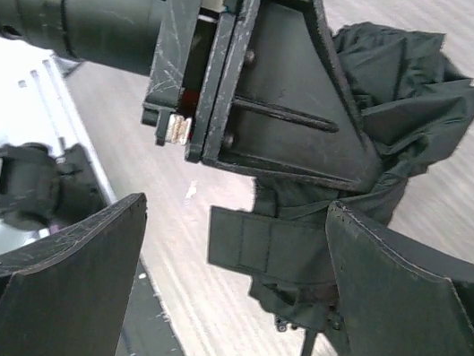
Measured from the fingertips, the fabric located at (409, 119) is 78 millimetres away.
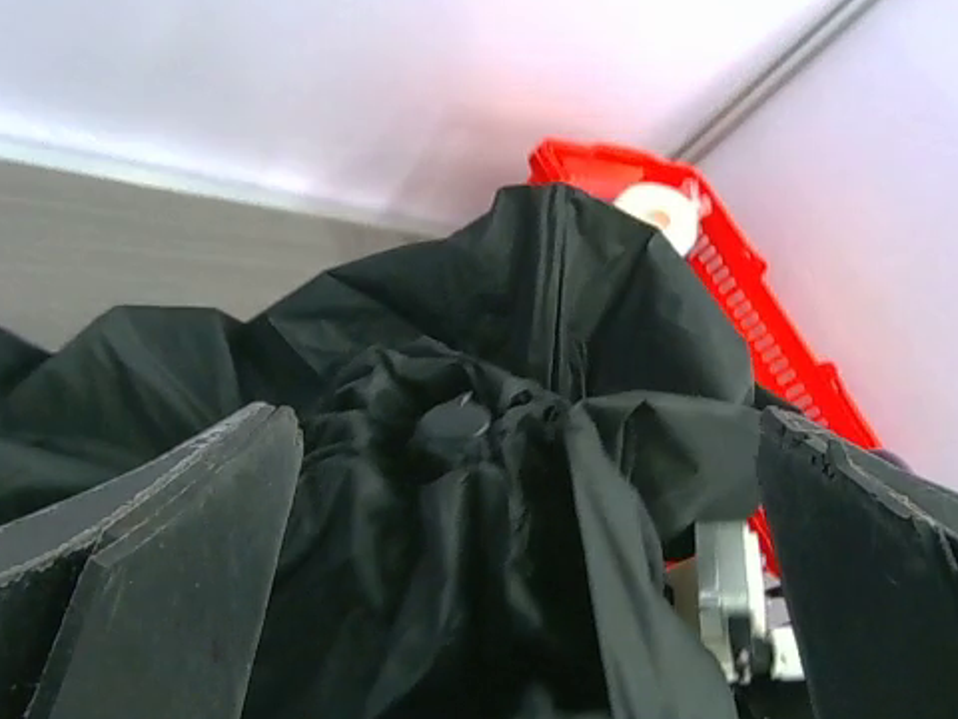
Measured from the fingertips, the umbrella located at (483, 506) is 114 millimetres away.
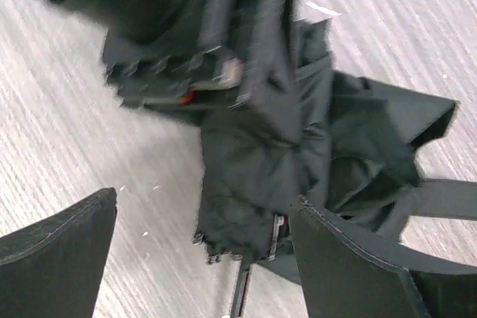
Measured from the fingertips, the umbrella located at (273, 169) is 58 millimetres away.
